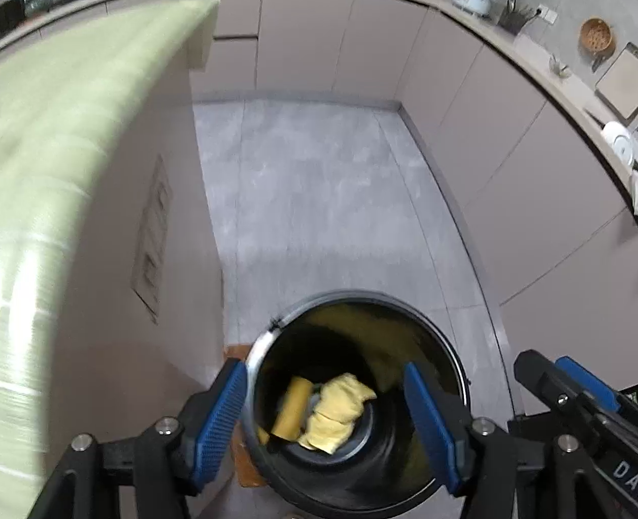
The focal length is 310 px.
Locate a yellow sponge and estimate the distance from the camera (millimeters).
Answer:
[292, 407], 430 millimeters

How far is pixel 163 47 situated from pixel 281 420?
19.73 inches

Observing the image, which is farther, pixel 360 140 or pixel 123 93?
pixel 360 140

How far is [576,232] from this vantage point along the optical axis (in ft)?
2.262

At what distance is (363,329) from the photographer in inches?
15.51

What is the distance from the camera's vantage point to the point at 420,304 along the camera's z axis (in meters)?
1.137

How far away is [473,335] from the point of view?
1.100 m

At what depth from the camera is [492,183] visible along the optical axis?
106.8 centimetres

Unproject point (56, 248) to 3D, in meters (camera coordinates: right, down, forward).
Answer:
(-0.126, -0.009, 0.110)

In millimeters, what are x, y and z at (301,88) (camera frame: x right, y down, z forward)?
(-100, -997, 1617)

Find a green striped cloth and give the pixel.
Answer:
(27, 224)

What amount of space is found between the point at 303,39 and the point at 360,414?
166.0cm

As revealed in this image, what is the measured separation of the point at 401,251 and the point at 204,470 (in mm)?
1243

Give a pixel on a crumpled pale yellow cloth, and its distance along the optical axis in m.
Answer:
(339,410), 0.432 m

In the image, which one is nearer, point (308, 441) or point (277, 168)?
point (308, 441)

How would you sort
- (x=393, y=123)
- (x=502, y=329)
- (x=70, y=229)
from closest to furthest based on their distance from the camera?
(x=70, y=229) < (x=502, y=329) < (x=393, y=123)

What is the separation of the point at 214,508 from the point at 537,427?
1.085 metres

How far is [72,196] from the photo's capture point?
12.5 centimetres

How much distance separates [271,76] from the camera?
1517 mm

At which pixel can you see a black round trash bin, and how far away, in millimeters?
[281, 479], 239 millimeters

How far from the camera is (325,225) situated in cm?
125.1
